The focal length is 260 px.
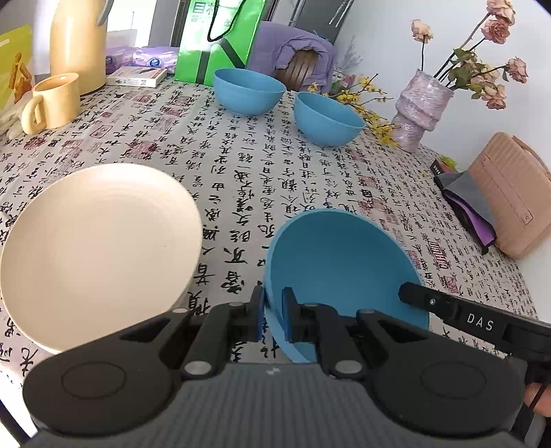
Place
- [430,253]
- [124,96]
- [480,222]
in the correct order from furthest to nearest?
1. [480,222]
2. [124,96]
3. [430,253]

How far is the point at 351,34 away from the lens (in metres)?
2.03

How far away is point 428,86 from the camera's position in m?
0.53

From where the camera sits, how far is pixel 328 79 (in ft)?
3.81

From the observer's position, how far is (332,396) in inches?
1.90

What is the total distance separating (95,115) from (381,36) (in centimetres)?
210.7

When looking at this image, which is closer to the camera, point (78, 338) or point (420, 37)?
point (78, 338)

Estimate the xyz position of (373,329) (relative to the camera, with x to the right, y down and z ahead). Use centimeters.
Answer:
(3.3, 3.3, 7.7)

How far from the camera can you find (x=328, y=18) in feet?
7.36

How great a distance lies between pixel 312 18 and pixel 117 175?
324.0 cm

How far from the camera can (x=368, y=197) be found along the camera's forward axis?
0.42 metres

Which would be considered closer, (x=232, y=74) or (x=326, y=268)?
(x=326, y=268)

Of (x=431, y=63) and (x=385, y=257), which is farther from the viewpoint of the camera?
(x=431, y=63)

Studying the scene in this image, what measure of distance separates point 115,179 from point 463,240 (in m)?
0.63

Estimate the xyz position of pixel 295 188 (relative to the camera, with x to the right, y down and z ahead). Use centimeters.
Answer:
(3.2, -6.0, 37.2)

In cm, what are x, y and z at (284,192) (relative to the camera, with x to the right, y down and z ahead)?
(1.5, -5.1, 35.7)

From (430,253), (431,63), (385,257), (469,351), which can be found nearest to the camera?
(469,351)

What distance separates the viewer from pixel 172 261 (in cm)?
22.3

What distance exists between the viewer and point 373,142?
0.63 m

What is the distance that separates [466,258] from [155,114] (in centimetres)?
66.5

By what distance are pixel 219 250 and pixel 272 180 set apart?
152mm

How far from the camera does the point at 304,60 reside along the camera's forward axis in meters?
1.07

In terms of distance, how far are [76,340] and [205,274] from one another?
141mm
